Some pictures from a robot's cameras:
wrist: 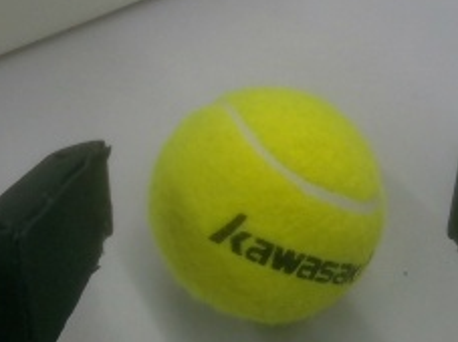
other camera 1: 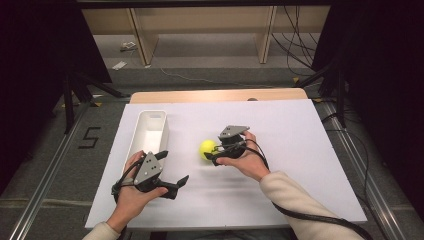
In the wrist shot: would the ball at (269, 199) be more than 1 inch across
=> Yes.
